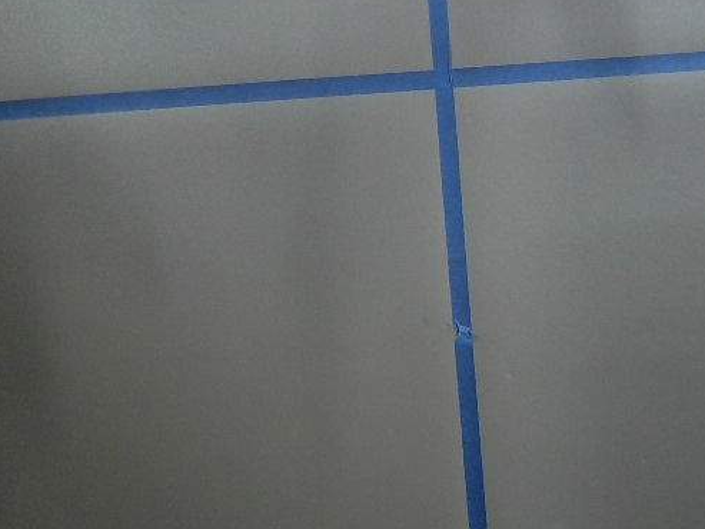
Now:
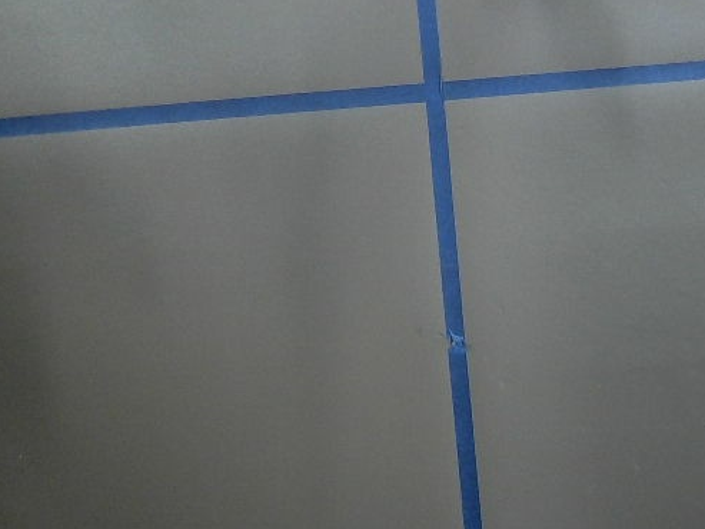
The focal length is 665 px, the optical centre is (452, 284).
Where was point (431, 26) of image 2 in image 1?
[441, 12]
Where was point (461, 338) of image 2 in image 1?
[467, 328]
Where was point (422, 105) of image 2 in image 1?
[431, 92]
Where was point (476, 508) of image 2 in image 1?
[481, 499]
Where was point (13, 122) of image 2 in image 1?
[16, 104]
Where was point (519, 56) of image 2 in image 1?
[530, 44]
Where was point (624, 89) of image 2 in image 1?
[636, 78]
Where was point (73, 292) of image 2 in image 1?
[76, 278]
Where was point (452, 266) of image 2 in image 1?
[460, 256]
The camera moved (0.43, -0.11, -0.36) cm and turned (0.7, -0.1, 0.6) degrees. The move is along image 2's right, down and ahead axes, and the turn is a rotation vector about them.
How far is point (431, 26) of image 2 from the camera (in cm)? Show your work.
Match in image 1: (441, 12)
Lens distortion: small
Corrected for the turn = (441, 12) rotated by (-0.7, 0.1, -0.6) degrees = (439, 22)
Shift in x = 439 - 431 = 8 px, too small to triangulate
Depth by eye ≈ 35.2 cm
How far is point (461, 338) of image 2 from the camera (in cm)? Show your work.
Match in image 1: (467, 328)
Lens distortion: small
Corrected for the turn = (467, 328) rotated by (-0.7, 0.1, -0.6) degrees = (469, 336)
Shift in x = 469 - 461 = 8 px, too small to triangulate
Depth by eye ≈ 35.9 cm
